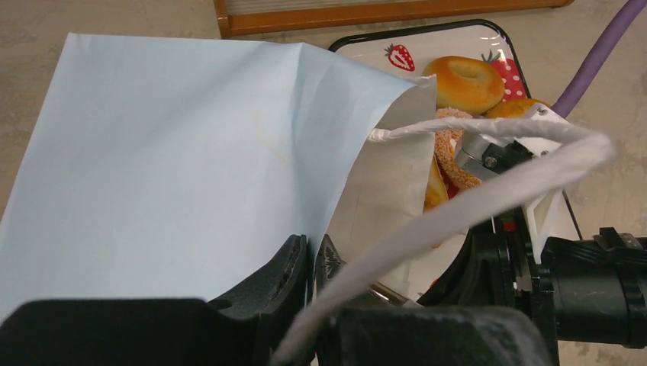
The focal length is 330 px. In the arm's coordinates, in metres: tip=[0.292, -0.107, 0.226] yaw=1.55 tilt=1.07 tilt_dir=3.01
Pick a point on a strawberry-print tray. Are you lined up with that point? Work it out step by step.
Strawberry-print tray: pixel (398, 51)
Spot straight below the gripper: (280, 249)
Offset right in the picture ~ 0.138 m
Offset up in the picture ~ 0.248 m
Picture right, in the arm's axes = (cos(yaw), sin(yaw)) = (cos(1.55), sin(1.55)) = (0.021, 1.000)
Picture up, in the arm's axes = (-sin(yaw), cos(yaw)) = (-1.000, 0.021)
Move = offset right * picture right + offset up * picture up = 0.138 * (0.021, 1.000) + 0.248 * (-1.000, 0.021) = (-0.245, 0.143) m
Target = tip + move = (0.292, -0.107) + (-0.245, 0.143) = (0.047, 0.036) m
Distance to move = sqrt((-0.245)**2 + 0.143**2) = 0.284 m
Lined up (within 0.02 m)? 0.284 >= 0.02, so no
